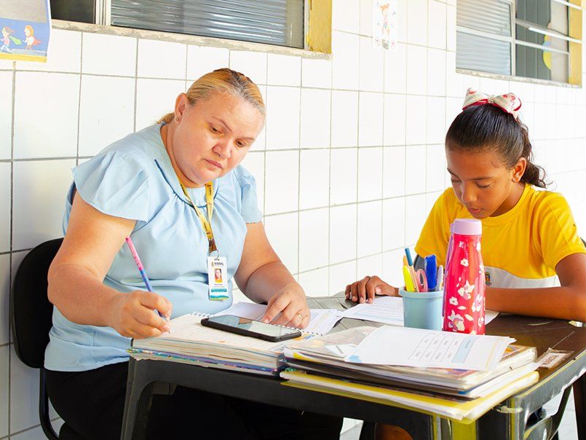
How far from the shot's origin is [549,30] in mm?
5447

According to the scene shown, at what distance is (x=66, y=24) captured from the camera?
205 cm

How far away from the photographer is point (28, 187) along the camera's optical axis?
1971 millimetres

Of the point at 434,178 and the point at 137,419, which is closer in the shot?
the point at 137,419

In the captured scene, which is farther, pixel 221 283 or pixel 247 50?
pixel 247 50

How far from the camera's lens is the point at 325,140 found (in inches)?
122

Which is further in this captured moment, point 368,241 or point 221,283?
point 368,241

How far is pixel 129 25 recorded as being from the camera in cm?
238

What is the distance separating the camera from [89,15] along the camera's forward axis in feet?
7.35

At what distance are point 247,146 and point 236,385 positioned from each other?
0.80m

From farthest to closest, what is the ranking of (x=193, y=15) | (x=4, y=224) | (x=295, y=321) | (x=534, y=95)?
(x=534, y=95)
(x=193, y=15)
(x=4, y=224)
(x=295, y=321)

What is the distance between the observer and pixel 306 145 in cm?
300

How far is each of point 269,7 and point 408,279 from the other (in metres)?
1.84

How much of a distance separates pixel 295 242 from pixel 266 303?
106 cm

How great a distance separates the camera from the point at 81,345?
1690mm

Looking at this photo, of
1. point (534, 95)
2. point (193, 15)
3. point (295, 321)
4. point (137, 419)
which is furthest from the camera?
point (534, 95)

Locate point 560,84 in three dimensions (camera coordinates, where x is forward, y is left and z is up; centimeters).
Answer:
(540, -204, 104)

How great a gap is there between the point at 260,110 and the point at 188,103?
0.60ft

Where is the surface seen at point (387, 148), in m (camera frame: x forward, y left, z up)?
(3.52, -0.47, 0.35)

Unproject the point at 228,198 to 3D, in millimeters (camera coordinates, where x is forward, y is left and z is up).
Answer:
(1951, 176, 59)

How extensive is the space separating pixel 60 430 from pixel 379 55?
230 cm

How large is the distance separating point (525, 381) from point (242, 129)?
0.95 meters

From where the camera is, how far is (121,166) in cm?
168
